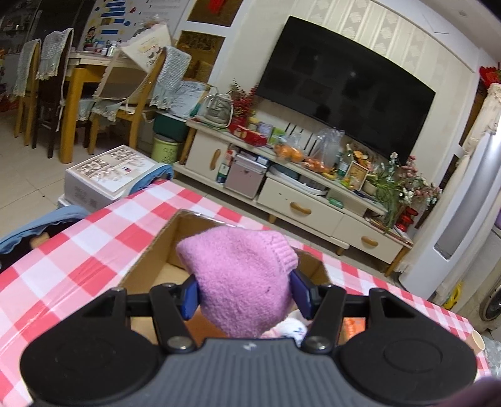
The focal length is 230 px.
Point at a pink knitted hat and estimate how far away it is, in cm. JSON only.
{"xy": [240, 269], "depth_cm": 12.7}
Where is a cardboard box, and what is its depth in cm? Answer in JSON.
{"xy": [98, 181], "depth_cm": 44.0}
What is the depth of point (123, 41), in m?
1.447
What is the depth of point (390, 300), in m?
0.079
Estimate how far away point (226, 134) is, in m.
1.336
